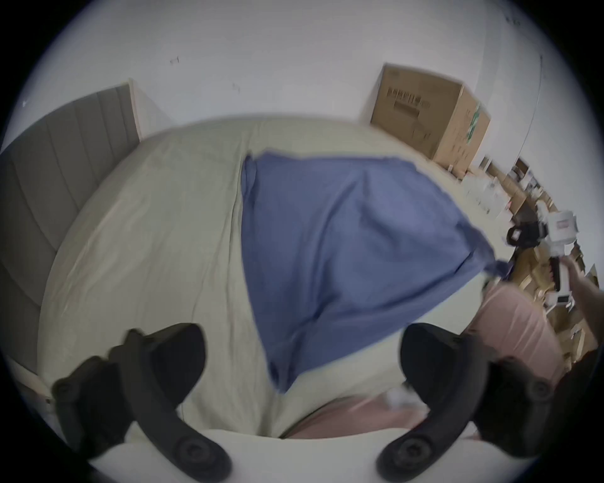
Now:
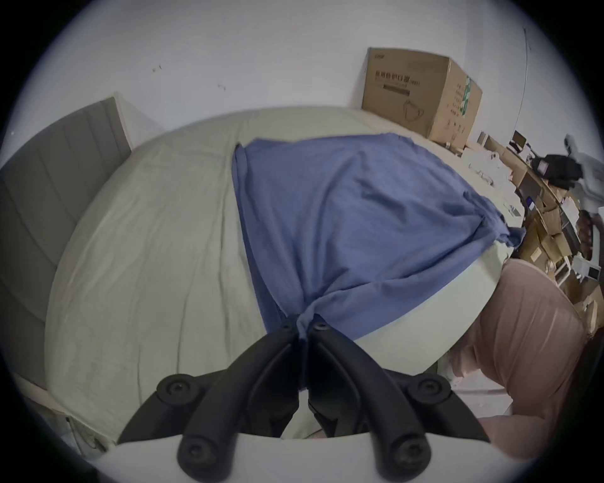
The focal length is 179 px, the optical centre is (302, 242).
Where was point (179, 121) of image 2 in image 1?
[190, 117]
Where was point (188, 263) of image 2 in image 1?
[197, 271]
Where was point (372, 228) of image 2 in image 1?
[368, 254]
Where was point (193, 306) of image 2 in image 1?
[201, 312]
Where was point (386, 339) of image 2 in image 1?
[369, 355]
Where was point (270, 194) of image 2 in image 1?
[277, 212]
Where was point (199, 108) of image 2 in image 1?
[212, 106]
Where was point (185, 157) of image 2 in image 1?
[195, 159]
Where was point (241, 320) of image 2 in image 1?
[245, 329]
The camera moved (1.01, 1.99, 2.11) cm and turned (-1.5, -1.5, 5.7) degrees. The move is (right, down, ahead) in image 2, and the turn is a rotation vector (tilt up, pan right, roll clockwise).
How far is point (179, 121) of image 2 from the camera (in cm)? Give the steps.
Same point in image 1: (190, 117)
Lens distortion: too large to triangulate
Estimated depth ~ 67.6 cm
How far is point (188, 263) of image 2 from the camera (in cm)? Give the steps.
Same point in image 1: (197, 271)
Lens distortion: too large to triangulate
Estimated depth ~ 18.3 cm
